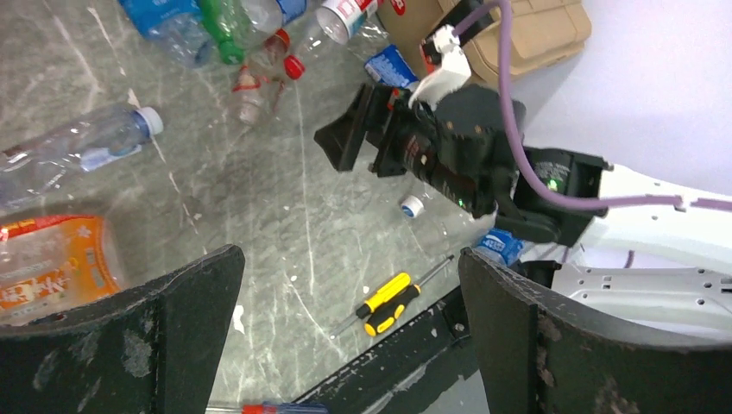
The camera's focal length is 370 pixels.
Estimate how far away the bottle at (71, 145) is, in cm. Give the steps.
True span ≈ 5.3 cm
Endpoints: (62, 125), (84, 172)
Apparent span = √((84 − 62)² + (172 − 125)²) = 52 px
Distance = focal length × true span ÷ apparent span = 370 × 5.3 ÷ 52 = 37.7 cm
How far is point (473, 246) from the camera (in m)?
0.639
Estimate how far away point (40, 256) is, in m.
0.335
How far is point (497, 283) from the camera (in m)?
0.105
